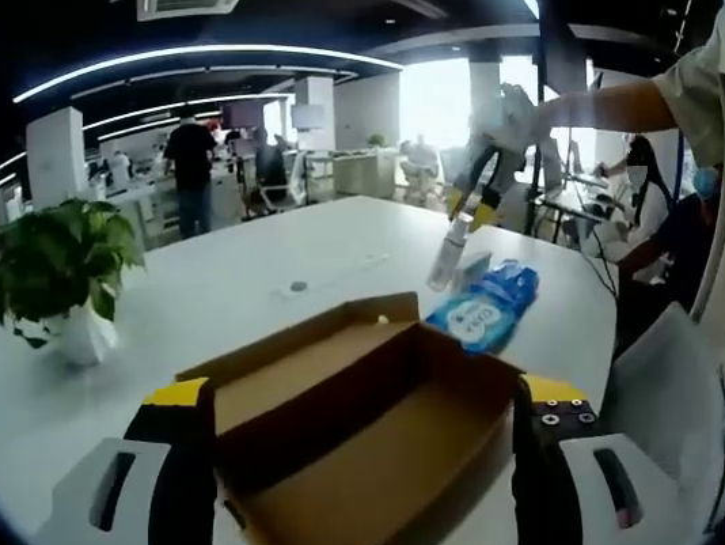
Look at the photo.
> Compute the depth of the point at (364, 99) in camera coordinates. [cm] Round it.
The point at (364, 99) sits about 549 cm away.
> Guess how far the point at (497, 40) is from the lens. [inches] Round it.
I'd say 117 in.
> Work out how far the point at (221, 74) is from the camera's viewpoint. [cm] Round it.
The camera is 399 cm from the point at (221, 74).
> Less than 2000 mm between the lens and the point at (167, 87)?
nope
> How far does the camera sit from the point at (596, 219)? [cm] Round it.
Maybe 73 cm.
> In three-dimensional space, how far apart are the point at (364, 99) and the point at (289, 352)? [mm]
roughly 6404 mm
